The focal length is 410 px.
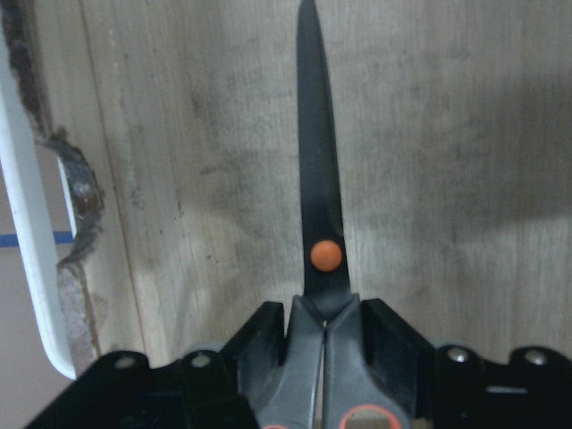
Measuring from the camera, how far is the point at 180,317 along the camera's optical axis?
7.43 inches

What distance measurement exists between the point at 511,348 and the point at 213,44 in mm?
206

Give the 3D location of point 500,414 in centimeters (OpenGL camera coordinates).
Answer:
(4.7, -4.5, -9.1)

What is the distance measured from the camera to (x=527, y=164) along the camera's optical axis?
19.0 centimetres

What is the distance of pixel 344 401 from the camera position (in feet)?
0.428

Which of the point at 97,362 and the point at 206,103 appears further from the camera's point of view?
the point at 206,103

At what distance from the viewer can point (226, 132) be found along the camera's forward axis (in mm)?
193

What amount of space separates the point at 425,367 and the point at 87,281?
11.1 cm

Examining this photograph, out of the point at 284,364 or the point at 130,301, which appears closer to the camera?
the point at 284,364

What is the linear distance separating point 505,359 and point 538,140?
10.9 centimetres

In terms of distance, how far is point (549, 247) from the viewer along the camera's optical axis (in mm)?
197

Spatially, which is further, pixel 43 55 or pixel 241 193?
pixel 241 193

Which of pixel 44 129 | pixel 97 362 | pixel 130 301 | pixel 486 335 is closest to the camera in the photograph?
pixel 97 362

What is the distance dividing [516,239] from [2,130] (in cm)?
23.1

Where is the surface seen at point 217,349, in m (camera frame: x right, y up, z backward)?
(-0.019, -0.036, -0.110)

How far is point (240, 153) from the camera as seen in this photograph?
0.639 feet

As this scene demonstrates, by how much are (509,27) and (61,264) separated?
203mm

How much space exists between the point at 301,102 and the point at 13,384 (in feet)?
1.083

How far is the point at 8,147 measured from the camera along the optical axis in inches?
6.54

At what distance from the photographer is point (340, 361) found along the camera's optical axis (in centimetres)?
13.3

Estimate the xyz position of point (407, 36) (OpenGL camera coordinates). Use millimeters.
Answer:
(51, 78, -181)

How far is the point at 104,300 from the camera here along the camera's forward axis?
0.145m

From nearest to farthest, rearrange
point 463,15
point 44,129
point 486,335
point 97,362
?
point 97,362, point 44,129, point 463,15, point 486,335
